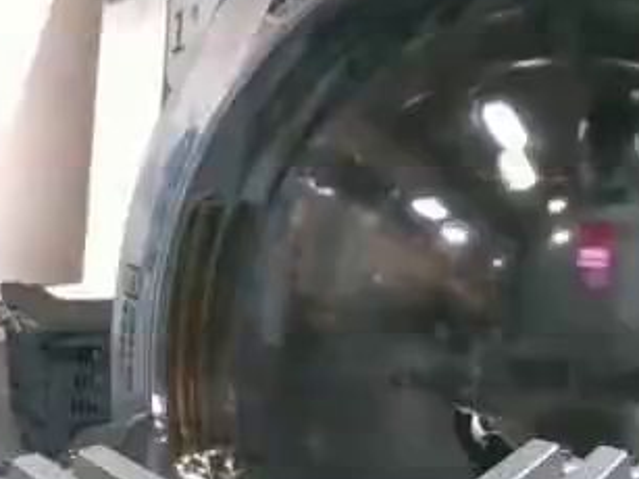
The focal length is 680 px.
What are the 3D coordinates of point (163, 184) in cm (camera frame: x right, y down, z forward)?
(-9.7, -3.4, 41.5)

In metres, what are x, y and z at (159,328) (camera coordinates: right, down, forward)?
(-0.101, 0.055, 0.419)

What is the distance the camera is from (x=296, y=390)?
18.16 inches

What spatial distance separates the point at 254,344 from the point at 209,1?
0.799 feet

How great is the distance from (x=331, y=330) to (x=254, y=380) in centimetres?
6.5

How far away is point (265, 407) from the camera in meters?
0.47

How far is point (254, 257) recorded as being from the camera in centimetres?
45.1

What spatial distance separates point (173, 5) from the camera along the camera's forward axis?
51.5 cm

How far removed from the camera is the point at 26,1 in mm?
1563

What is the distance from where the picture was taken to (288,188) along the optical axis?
0.44 meters

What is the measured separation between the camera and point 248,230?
0.44 m

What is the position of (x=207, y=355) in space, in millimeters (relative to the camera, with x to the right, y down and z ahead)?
(-75, 76, 444)

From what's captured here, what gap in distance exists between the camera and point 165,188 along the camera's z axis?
16.26 inches

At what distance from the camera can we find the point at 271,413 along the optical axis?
0.47 m
